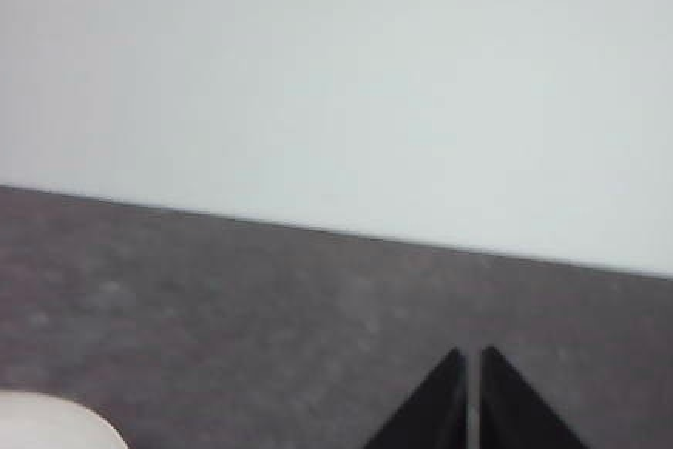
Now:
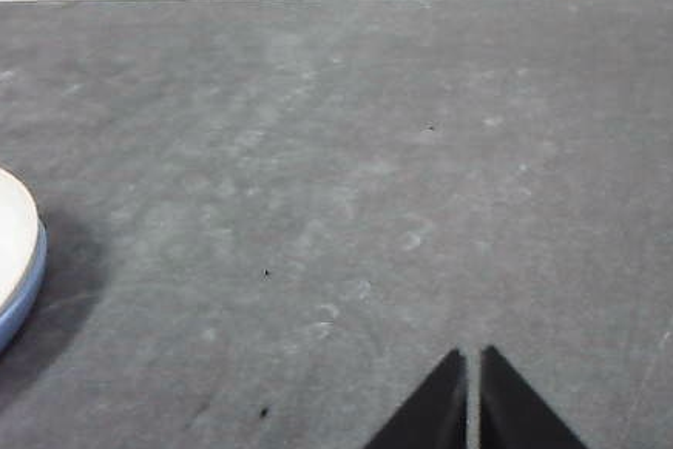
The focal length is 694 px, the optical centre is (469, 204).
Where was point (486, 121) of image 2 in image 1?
hidden
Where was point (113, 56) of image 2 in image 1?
[207, 280]
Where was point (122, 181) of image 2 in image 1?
[200, 428]
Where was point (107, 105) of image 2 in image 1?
[196, 337]
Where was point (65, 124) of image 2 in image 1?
[158, 352]
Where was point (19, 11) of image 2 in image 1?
[131, 216]
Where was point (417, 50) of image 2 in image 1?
[472, 313]
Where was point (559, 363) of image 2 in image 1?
out of view
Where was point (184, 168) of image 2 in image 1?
[255, 422]
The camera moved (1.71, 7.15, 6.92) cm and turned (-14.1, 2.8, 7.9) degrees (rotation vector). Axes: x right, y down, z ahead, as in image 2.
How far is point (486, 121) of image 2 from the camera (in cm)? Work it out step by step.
Match in image 1: hidden, so can't triangulate
Depth ≈ 46.7 cm
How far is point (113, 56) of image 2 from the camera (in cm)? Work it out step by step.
Match in image 1: (207, 280)
Lens distortion: small
With the camera's turn undone = (207, 280) rotated by (14.1, -2.8, -7.9) degrees = (170, 147)
Disparity in y = 147 − 56 = 91 px
Pixels from centre = 147 − 204 = -57 px
Depth = (focal length × move down − pixels from centre × move ahead) / disparity = (694 × 7.15 − (-57) × 6.92) / 91 = (4962.1 − (-394.44)) / 91 = 5356.54 / 91 = 58.9 cm
